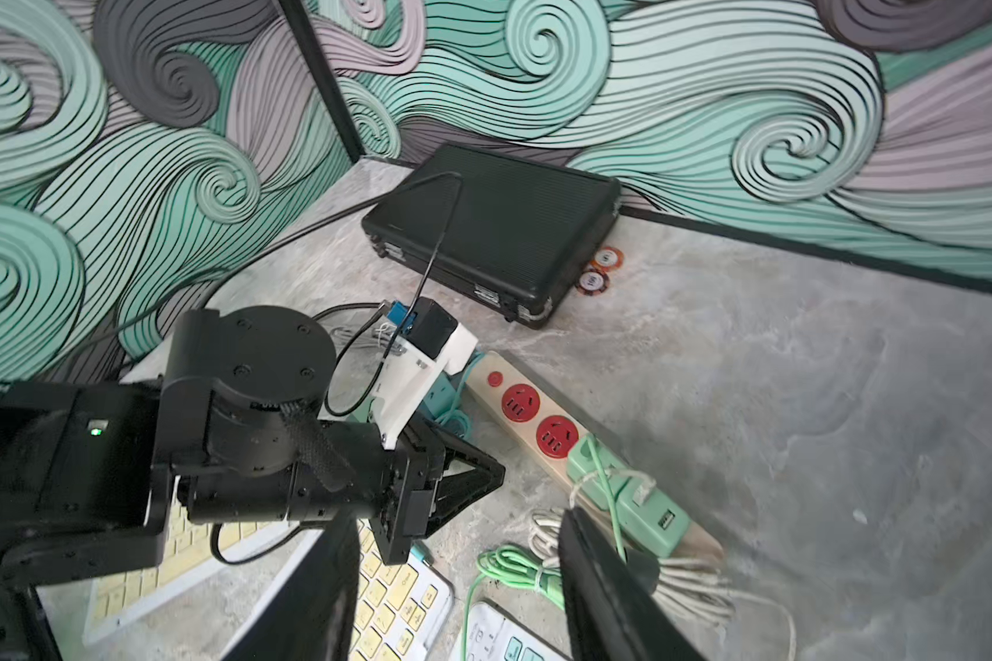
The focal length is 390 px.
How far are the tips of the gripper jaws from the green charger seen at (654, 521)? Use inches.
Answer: 8.8
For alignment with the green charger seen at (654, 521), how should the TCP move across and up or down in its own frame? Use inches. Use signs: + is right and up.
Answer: (5.1, -5.6)
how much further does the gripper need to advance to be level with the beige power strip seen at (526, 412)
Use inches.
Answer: 9.0
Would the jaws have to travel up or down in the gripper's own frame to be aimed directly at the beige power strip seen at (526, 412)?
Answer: down
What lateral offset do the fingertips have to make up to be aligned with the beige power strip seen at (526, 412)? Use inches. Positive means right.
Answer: 2.7
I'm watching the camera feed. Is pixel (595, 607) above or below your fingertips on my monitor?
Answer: below
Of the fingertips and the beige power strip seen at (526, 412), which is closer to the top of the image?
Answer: the beige power strip seen at (526, 412)
